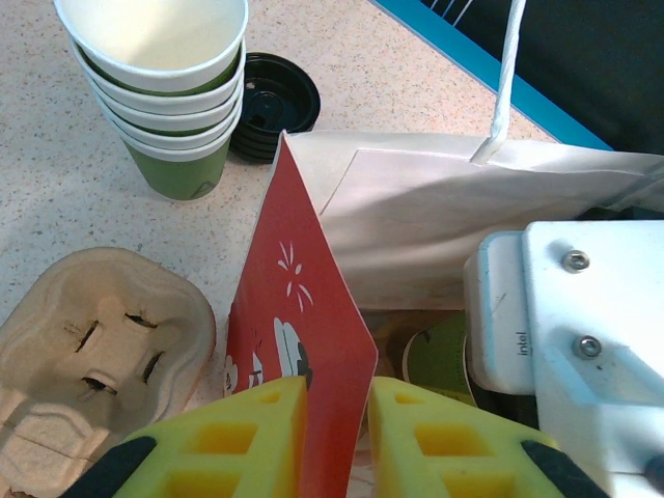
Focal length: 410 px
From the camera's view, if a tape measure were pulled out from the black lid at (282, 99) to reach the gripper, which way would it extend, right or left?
right
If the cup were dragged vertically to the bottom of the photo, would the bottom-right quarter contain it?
no
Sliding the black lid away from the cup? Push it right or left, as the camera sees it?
right
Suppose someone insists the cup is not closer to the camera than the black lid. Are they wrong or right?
wrong
